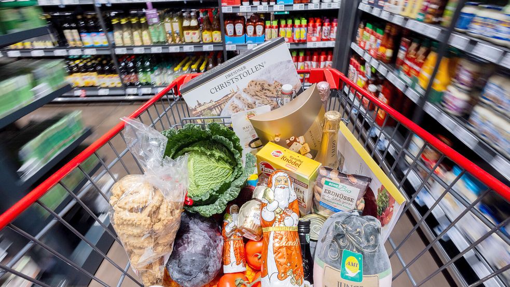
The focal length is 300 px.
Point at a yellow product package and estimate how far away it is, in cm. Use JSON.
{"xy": [293, 169], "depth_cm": 55.8}
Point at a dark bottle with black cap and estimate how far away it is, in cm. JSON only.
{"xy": [306, 251], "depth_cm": 54.4}
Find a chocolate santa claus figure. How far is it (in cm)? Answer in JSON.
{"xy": [233, 243], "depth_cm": 58.8}
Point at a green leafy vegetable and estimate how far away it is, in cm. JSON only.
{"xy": [210, 165], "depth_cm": 60.9}
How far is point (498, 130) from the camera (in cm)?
65.9
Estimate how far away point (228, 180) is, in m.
0.59
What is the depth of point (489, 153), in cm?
66.9
